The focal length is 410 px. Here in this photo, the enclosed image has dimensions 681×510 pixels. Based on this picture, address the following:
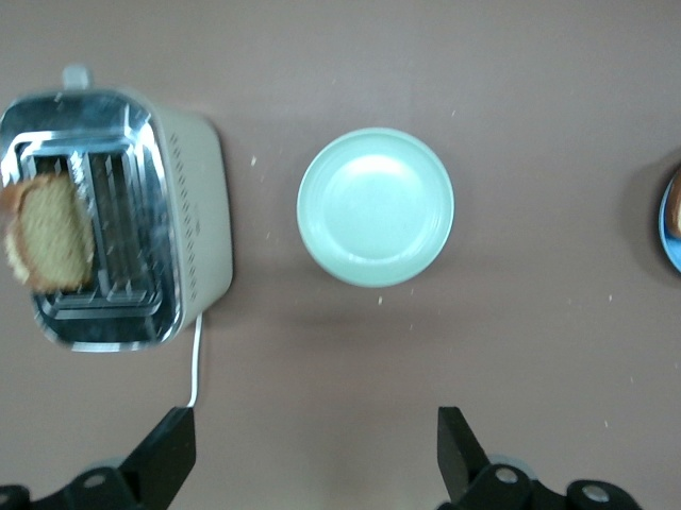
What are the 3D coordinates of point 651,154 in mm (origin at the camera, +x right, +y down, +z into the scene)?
(388, -133, 515)

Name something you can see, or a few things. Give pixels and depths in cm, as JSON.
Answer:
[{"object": "toaster", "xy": [194, 218], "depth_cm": 42.9}]

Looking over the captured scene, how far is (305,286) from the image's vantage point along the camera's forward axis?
22.52 inches

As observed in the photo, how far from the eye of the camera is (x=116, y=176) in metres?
0.407

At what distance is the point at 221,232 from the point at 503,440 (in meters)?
0.501

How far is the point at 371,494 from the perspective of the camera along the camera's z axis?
2.086 ft

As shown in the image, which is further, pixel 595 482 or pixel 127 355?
pixel 127 355

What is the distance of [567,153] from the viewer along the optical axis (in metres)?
0.520

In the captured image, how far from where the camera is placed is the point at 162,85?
0.525m

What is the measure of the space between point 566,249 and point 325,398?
0.396 m

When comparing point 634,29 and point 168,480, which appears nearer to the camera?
point 168,480

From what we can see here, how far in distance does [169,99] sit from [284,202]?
0.197 m

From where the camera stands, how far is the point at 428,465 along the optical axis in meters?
0.621

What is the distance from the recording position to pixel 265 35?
1.667 feet

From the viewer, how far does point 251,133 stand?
53.3cm

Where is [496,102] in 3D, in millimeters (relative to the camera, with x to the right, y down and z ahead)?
(190, -196, 512)

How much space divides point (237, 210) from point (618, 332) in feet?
1.798

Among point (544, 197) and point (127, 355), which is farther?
point (127, 355)
